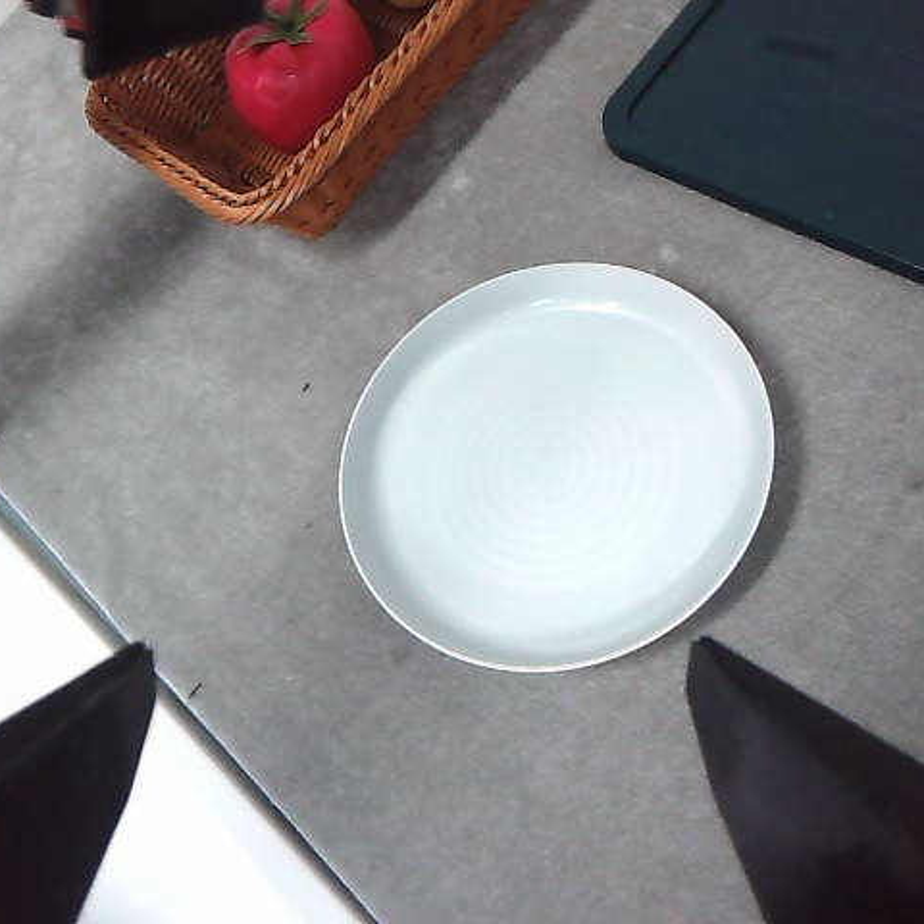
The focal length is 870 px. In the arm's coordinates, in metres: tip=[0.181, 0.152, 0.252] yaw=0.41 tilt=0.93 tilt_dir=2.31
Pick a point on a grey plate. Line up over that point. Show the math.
Grey plate: pixel (555, 462)
Spot straight below the gripper: (674, 827)
Offset right in the image ≈ -0.028 m
Offset up in the image ≈ 0.145 m
Image right, in the arm's axes = (cos(yaw), sin(yaw)) = (cos(0.41), sin(0.41)) = (0.917, 0.399)
Image up, in the arm's axes = (-sin(yaw), cos(yaw)) = (-0.399, 0.917)
Move = offset right × image right + offset up × image up = -0.028 × (0.917, 0.399) + 0.145 × (-0.399, 0.917) = (-0.084, 0.122) m
Target = tip + move = (0.181, 0.152) + (-0.084, 0.122) = (0.097, 0.274) m
Distance to move = √((-0.084)² + 0.122²) = 0.148 m
Lined up before moving (within 0.02 m)? 0.148 ≥ 0.02, so no
